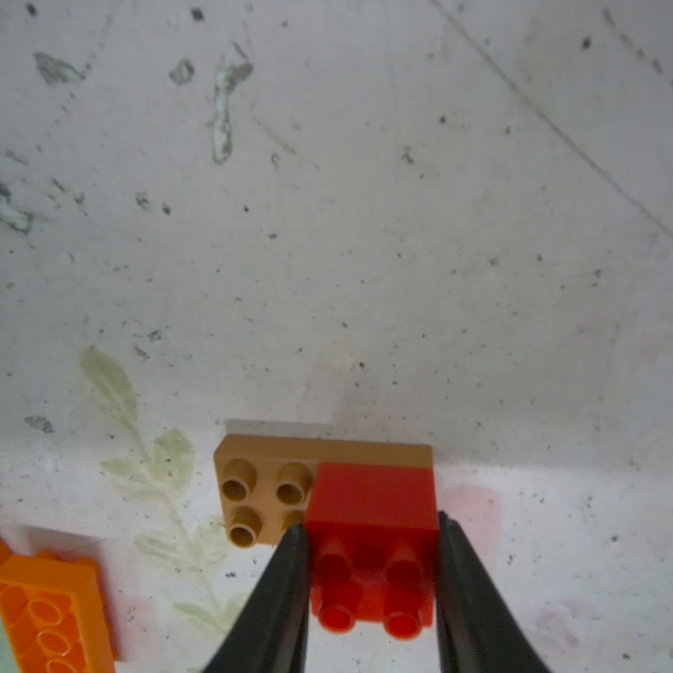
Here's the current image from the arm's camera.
In the wrist view, how should the gripper be shifted to sit in line with the brown oblong lego at 266,468 (mm)?
30 millimetres left, then 6 millimetres up
In the wrist view, how should the gripper be shifted to sit in line with the red square lego brick at 370,517 (mm)?
0 millimetres right, then 10 millimetres up
How far does the arm still need to advance before the fingertips are even with the brown oblong lego at 266,468 (mm)?
18 millimetres
what depth is the red square lego brick at 370,517 at
Answer in mm.
90 millimetres
